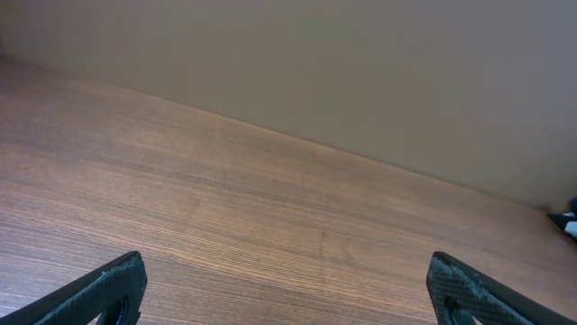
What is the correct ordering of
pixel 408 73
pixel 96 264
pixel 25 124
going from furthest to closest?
pixel 408 73 > pixel 25 124 > pixel 96 264

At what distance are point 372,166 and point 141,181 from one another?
0.447 metres

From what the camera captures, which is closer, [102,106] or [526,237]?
[102,106]

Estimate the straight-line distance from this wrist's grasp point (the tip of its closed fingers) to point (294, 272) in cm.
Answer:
24.1

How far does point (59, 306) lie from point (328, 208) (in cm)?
40.1

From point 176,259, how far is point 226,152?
235 mm

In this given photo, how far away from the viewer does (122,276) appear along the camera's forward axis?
8.2 cm

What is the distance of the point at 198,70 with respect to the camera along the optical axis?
571 millimetres

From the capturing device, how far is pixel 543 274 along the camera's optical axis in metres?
0.466

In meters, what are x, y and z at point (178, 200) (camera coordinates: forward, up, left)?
(0.362, -0.046, 0.136)

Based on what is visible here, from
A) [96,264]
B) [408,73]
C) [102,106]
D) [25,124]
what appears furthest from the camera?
[408,73]

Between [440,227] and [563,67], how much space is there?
1.244ft

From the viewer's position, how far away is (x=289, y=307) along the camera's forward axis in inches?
11.11

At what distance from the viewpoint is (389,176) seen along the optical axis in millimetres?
607

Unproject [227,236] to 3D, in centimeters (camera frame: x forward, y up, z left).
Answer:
(33.5, -8.4, 7.0)

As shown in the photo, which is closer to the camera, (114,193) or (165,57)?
(114,193)

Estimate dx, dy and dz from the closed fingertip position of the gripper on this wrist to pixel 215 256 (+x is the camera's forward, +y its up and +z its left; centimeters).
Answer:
(21.2, -6.4, 7.7)

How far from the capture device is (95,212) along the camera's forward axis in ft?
1.010

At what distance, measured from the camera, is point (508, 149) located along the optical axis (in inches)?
24.78

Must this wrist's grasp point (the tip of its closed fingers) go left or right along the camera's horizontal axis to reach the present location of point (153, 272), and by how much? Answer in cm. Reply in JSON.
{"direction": "left", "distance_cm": 12.5}

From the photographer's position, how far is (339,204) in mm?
462

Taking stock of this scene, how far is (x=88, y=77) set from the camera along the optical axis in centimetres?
58.4

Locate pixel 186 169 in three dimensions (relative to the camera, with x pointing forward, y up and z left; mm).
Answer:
(421, -8, 148)

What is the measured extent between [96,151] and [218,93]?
26.3cm

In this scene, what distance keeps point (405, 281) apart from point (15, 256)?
39.8 cm

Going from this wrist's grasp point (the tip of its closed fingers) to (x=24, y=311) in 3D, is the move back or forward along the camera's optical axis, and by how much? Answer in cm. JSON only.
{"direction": "back", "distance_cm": 3.6}

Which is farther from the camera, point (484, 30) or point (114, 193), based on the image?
point (484, 30)
